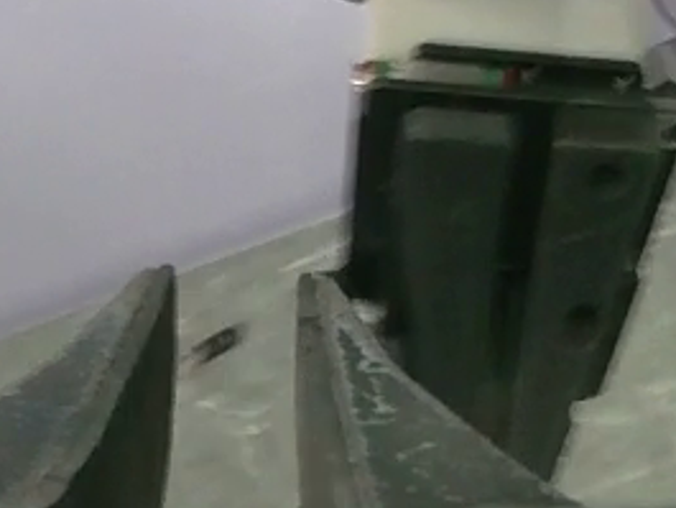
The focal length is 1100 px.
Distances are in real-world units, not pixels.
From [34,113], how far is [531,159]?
716mm

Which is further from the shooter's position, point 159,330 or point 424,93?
point 424,93

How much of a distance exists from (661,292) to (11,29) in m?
0.511

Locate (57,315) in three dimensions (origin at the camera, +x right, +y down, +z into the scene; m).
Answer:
(-0.243, 0.052, 0.947)

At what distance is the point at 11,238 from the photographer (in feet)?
3.143

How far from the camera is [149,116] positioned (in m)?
0.877

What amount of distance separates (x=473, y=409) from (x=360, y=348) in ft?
0.434

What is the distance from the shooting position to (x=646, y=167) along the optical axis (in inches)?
8.65

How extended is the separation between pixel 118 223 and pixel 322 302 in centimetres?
83.8

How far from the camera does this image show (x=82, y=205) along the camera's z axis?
933 mm

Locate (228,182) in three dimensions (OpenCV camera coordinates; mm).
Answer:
(-93, -61, 917)

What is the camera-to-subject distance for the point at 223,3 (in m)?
0.814

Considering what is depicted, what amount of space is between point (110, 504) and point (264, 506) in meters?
0.613

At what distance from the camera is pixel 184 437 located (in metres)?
0.752

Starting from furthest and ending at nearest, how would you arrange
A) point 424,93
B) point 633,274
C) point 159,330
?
1. point 633,274
2. point 424,93
3. point 159,330

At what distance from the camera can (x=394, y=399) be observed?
0.099 metres

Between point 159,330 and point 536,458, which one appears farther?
point 536,458

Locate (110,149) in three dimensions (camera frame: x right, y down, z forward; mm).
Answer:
(-188, -87, 897)

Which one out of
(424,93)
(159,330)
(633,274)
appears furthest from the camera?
(633,274)

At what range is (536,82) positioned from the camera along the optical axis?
0.732 ft

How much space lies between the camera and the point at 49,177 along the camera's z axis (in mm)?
915

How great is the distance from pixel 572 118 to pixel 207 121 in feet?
2.234
